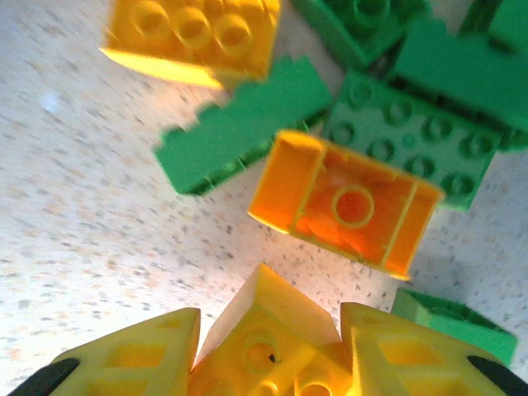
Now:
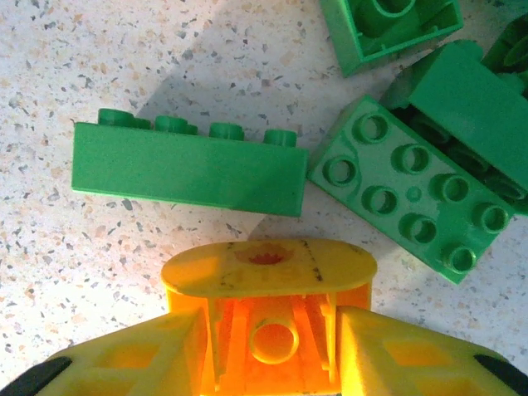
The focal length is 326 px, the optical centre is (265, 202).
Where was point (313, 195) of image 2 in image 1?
hidden
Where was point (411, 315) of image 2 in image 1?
[441, 253]
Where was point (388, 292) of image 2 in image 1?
hidden
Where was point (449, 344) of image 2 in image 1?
on the gripper
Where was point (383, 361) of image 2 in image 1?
on the gripper
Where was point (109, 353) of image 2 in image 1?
on the gripper
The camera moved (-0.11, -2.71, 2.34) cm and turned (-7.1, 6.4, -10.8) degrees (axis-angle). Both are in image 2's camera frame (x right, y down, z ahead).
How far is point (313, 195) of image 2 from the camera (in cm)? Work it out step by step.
Same point in image 1: hidden, so can't triangulate
Depth by eye ≈ 12.2 cm
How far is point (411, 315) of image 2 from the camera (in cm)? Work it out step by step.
Same point in image 1: (441, 253)
Lens distortion: small
Corrected for the turn = (441, 253) rotated by (7.1, -6.4, 10.8) degrees = (386, 237)
Parallax in y = 237 - 315 = -78 px
Pixels from centre = 237 - 202 = 35 px
Depth = (focal length · move down - pixels from centre · move ahead) / parallax = (326 · (-2.71) - 35 · 2.34) / (-78) = (-883.46 - 81.9) / (-78) = -965.36 / (-78) = 12.4 cm
